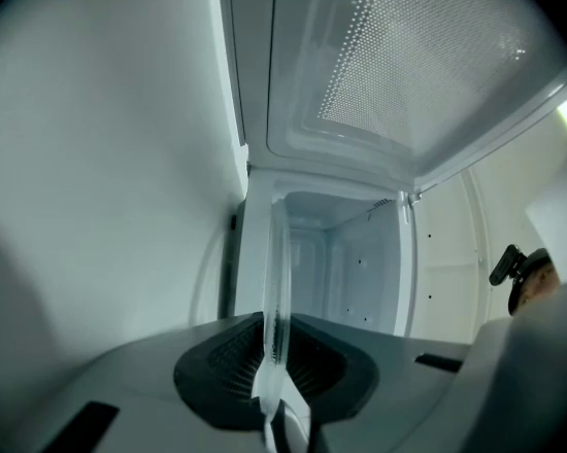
The actual distance between the surface at (x=320, y=303) and the surface at (x=307, y=310) is close to 4 cm.
Depth-wise, the surface at (x=342, y=164) exceeds the surface at (x=302, y=123) by 4 cm.
The vector from the surface at (x=302, y=123) to the surface at (x=404, y=241) has a length of 19 cm.
